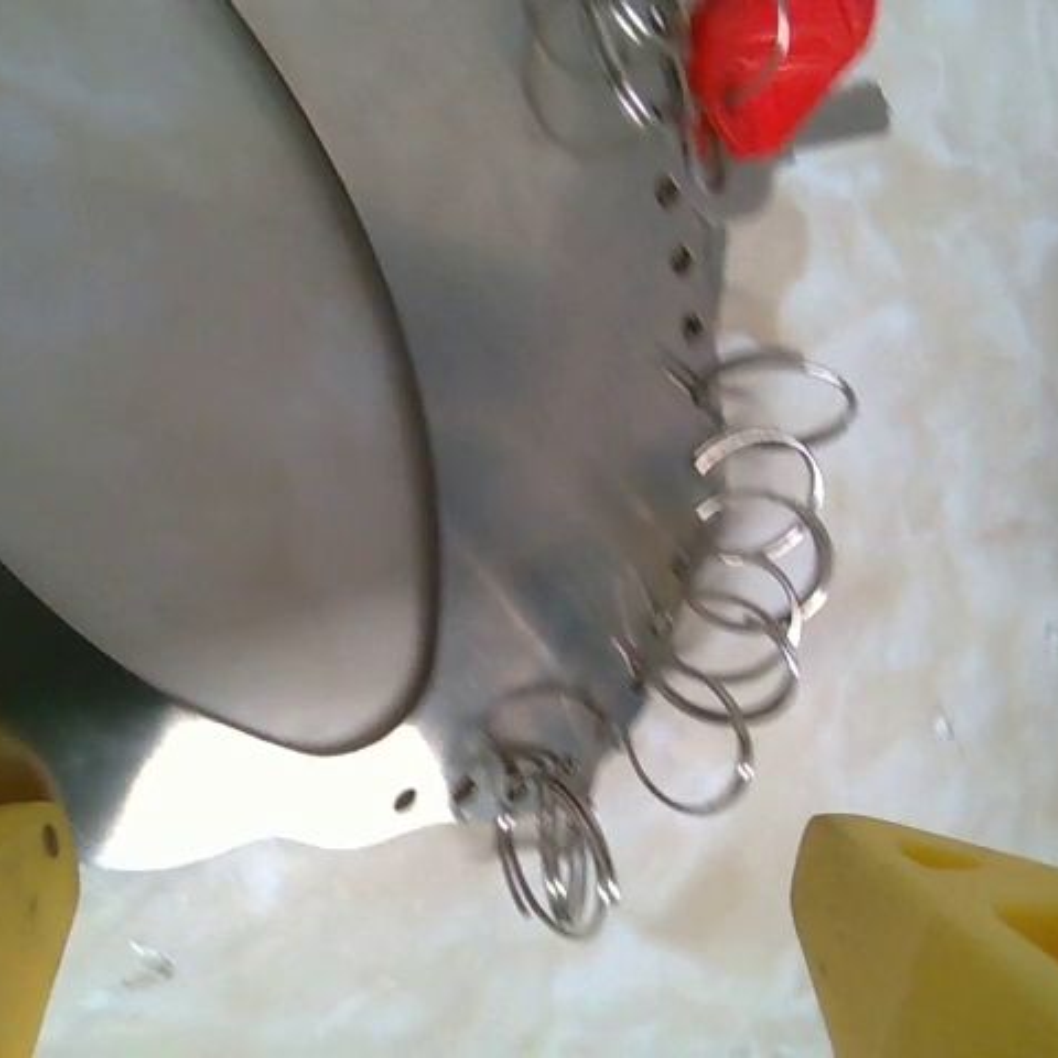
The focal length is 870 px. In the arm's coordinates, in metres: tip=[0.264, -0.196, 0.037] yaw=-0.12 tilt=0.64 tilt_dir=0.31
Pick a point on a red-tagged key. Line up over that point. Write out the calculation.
Red-tagged key: at (763, 56)
Spot straight below the gripper: (331, 766)
Offset right in the picture ≈ 0.061 m
Offset up in the picture ≈ 0.094 m
Picture right, in the arm's axes = (cos(yaw), sin(yaw)) = (cos(-0.12), sin(-0.12)) = (0.993, -0.120)
Picture up, in the arm's axes = (-sin(yaw), cos(yaw)) = (0.120, 0.993)
Move = offset right × picture right + offset up × picture up = 0.061 × (0.993, -0.120) + 0.094 × (0.120, 0.993) = (0.072, 0.086) m
Target = tip + move = (0.264, -0.196) + (0.072, 0.086) = (0.336, -0.110) m
Length of the move = √(0.072² + 0.086²) = 0.112 m
Lined up already (within 0.02 m)? 0.112 ≥ 0.02, so no
